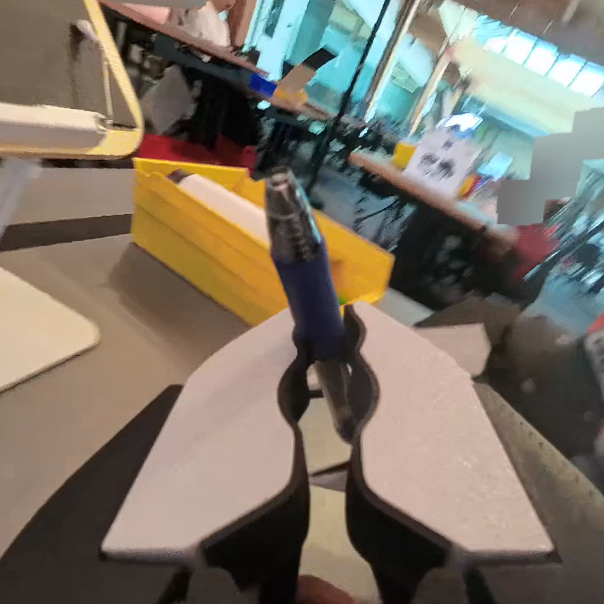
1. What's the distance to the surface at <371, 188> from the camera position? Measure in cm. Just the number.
201.3
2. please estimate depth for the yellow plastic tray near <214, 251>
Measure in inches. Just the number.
20.3
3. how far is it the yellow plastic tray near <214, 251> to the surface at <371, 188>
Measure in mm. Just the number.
1617
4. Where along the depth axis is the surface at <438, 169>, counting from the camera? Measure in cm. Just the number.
193.4
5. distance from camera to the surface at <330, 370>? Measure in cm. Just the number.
11.3
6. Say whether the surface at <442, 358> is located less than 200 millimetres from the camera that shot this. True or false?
true
